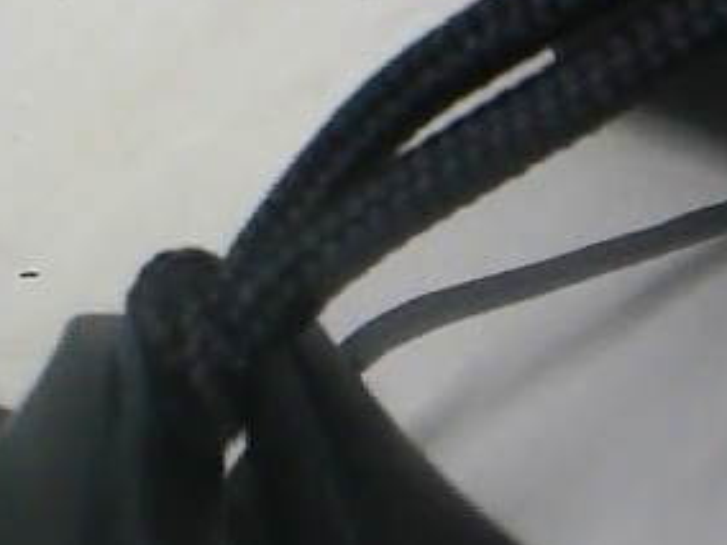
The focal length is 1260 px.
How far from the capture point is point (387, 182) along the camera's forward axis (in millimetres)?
115

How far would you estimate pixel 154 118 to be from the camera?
0.35 meters

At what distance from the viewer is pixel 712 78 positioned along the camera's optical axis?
0.972 ft

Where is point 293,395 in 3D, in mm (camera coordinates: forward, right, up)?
(99, -6, -9)

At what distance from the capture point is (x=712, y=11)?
11.0cm

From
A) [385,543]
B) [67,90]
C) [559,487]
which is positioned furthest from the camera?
[67,90]

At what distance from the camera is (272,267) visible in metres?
0.12

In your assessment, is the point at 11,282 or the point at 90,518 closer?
the point at 90,518

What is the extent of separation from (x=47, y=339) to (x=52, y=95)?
74mm

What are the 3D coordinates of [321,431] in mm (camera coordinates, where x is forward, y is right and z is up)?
(94, -3, -11)

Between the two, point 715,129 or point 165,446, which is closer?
point 165,446

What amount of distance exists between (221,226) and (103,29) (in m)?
0.08

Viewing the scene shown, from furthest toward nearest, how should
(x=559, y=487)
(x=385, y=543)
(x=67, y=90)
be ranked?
1. (x=67, y=90)
2. (x=559, y=487)
3. (x=385, y=543)

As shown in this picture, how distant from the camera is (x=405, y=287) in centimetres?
31.9

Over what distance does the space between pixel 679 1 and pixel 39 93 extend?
274 mm

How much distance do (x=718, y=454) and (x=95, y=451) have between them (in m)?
0.23

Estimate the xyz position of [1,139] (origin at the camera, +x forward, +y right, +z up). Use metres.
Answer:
(0.352, -0.104, 0.038)

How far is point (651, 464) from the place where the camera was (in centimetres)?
29.7

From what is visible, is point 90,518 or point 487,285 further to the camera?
point 487,285

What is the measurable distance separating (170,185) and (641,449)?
135 millimetres

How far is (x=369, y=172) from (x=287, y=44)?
0.781 feet

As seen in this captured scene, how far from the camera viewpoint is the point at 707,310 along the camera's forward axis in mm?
306

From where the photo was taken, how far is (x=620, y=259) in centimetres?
31.4
